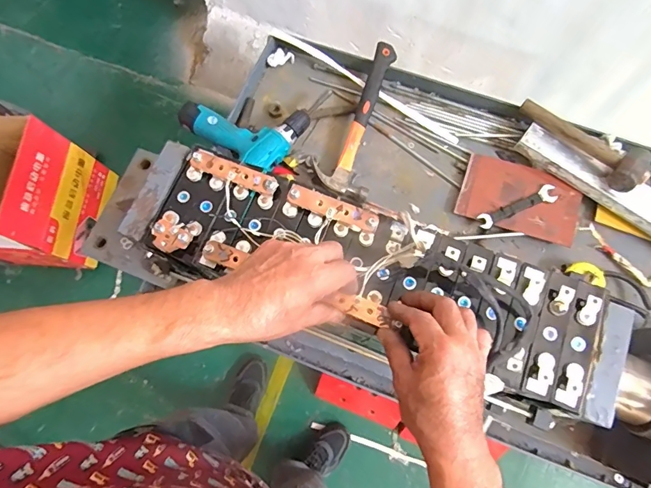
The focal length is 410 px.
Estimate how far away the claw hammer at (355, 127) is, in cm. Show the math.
Edges: (378, 42), (324, 186)
Physical size parallel to the image plane ≈ 30.8 cm
Size in pixels = √((378 - 324)² + (186 - 42)²) = 154 px
Depth = focal length × physical size / size in pixels = 410 × 30.8 / 154 = 82.0 cm
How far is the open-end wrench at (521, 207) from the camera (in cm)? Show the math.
Edges: (478, 219), (555, 187)
Physical size parallel to the image plane ≈ 15.6 cm
Size in pixels = √((555 - 478)² + (219 - 187)²) = 83 px
Depth = focal length × physical size / size in pixels = 410 × 15.6 / 83 = 77.1 cm
